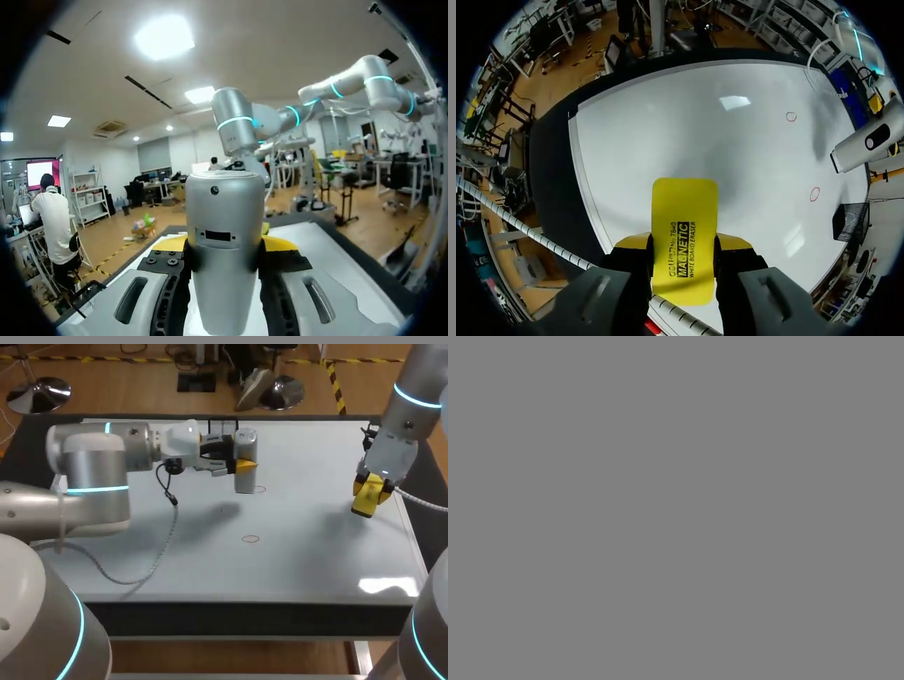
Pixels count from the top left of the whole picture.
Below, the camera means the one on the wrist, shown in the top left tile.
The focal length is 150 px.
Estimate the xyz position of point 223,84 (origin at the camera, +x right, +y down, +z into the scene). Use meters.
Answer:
(-0.094, -1.795, 2.584)

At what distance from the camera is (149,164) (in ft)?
16.444

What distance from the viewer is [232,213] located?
0.239 feet

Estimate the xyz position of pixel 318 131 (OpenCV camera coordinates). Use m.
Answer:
(2.896, -1.337, 3.942)

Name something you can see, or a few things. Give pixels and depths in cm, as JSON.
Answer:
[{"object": "probe", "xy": [225, 239], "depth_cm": 7.4}]

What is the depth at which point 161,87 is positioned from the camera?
7.266ft

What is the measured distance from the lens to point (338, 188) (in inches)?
116.91

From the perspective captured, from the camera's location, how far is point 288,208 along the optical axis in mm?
2625

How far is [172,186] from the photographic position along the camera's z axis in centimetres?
366.4

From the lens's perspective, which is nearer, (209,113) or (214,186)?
(214,186)

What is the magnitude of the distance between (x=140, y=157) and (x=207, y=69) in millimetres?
4416

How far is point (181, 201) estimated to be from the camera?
153.57 inches

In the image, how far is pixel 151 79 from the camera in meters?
1.882

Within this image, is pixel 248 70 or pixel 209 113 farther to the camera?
pixel 209 113

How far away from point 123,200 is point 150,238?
10.944ft

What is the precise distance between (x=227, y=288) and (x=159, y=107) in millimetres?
3713

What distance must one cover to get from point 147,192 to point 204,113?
3390 millimetres

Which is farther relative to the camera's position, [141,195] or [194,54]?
[141,195]
